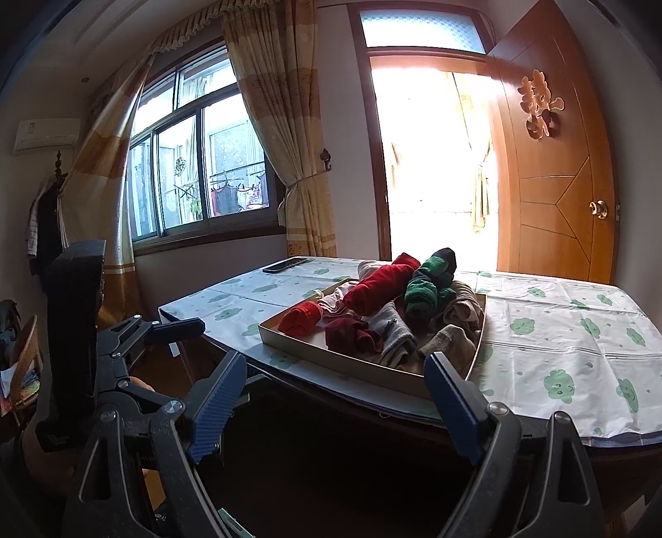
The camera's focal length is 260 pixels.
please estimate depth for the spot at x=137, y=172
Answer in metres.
Approx. 1.590 metres
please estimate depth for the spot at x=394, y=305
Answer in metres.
Approx. 0.358 metres
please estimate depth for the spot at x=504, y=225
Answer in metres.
Approx. 1.261 metres
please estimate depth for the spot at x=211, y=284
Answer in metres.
Approx. 1.611 metres
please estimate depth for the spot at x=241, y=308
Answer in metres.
Approx. 0.545 metres
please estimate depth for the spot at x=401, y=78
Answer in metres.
Approx. 2.028 metres
